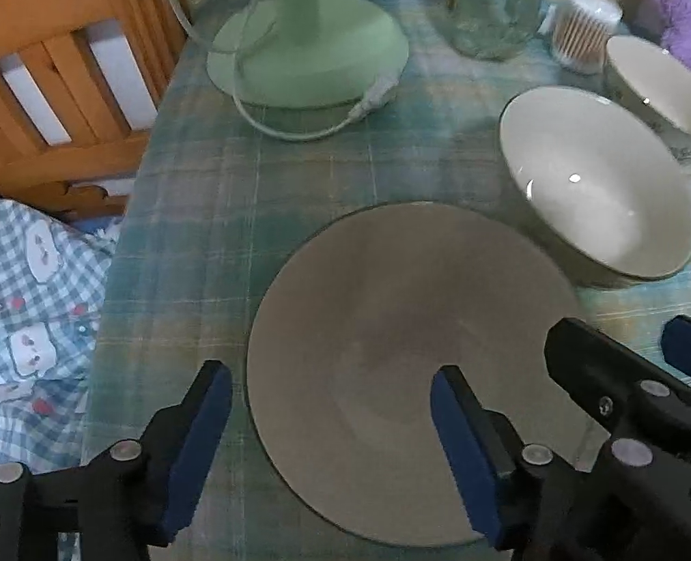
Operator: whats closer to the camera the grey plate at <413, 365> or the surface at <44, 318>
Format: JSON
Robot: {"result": "grey plate at <413, 365>"}
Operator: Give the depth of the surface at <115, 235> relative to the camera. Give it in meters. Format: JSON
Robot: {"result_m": 0.573}
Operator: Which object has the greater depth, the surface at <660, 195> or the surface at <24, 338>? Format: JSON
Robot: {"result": "surface at <24, 338>"}
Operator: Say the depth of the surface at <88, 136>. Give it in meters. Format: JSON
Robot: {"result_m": 0.502}
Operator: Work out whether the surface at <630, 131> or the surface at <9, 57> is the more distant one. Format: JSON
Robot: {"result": "surface at <9, 57>"}
